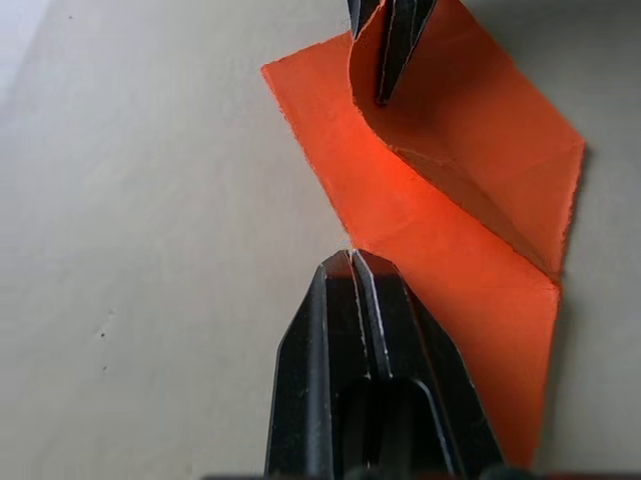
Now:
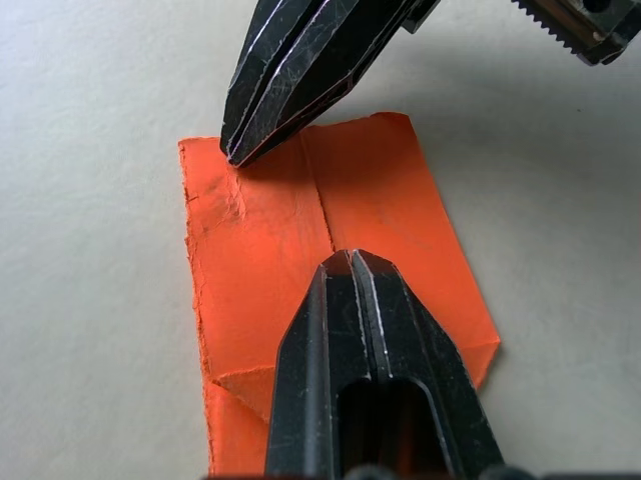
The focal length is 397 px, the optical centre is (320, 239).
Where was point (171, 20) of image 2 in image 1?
out of view
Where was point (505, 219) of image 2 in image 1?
[561, 50]
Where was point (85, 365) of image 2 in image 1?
[255, 252]
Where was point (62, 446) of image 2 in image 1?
[263, 306]
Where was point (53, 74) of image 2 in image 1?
[140, 63]
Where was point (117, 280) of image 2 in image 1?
[254, 190]
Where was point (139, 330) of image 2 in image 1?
[285, 218]
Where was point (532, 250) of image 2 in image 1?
[595, 66]
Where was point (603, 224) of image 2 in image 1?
out of view
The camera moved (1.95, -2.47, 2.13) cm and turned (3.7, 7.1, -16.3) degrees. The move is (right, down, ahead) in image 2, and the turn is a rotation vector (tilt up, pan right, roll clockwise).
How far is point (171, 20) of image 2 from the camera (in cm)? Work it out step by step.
Match in image 1: out of view, so can't triangulate
Depth ≈ 14.5 cm
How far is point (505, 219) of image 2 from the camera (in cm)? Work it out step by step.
Match in image 1: (561, 50)
Lens distortion: small
Without the rotation = (561, 50) rotated by (-3.7, -7.1, 16.3) degrees = (529, 153)
Shift in y = 153 - 219 = -66 px
Pixels from centre = 153 - 239 = -86 px
Depth = (focal length · move down - pixels from centre · move ahead) / shift = (397 · (-2.47) - (-86) · 2.13) / (-66) = (-980.59 - (-183.18)) / (-66) = -797.41 / (-66) = 12.1 cm
